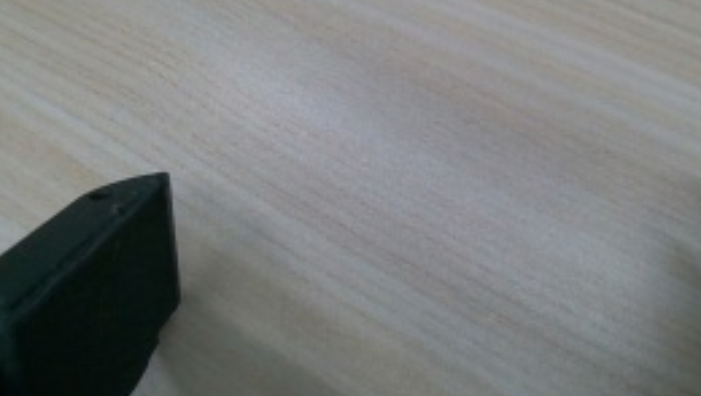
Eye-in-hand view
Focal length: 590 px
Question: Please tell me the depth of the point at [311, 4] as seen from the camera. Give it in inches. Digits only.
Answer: 5.0

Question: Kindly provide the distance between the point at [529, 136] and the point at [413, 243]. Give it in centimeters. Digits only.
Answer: 3.1

